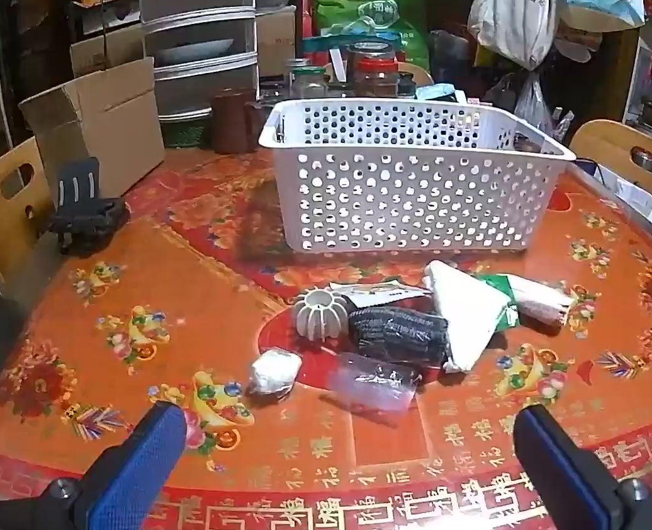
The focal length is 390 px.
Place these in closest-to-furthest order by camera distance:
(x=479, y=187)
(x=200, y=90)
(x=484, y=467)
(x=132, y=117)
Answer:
(x=484, y=467), (x=479, y=187), (x=132, y=117), (x=200, y=90)

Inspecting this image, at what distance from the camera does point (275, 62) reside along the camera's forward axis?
1.057 meters

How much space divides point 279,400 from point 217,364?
6.1 cm

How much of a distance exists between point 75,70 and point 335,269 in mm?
1155

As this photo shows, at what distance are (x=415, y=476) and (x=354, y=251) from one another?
0.743ft

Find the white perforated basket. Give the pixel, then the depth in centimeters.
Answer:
(411, 190), 33.3 centimeters

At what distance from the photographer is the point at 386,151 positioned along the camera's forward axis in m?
0.307

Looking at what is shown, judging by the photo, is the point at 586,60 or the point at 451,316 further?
the point at 586,60

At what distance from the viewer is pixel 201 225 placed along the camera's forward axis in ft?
1.505

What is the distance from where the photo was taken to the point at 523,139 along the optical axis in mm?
412

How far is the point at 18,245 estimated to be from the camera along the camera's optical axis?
536 mm

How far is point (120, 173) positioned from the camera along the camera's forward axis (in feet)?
1.741

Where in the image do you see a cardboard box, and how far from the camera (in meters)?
(99, 122), 0.457 meters

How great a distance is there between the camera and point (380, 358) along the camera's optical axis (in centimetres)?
25.6

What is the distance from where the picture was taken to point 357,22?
41.92 inches

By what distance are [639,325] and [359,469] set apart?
1.039ft

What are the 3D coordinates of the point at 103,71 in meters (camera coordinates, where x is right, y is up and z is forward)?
(-0.320, 0.281, 0.438)

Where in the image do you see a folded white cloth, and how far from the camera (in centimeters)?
(464,308), 27.6 centimeters

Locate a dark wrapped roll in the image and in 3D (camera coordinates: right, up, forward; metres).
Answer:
[397, 333], at (0.046, -0.045, 0.247)

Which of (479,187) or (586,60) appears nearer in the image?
(479,187)

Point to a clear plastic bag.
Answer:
(373, 383)

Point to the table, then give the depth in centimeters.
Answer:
(642, 372), 24.7 centimeters

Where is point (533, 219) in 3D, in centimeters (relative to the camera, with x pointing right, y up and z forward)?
(21.4, 5.0, 36.0)
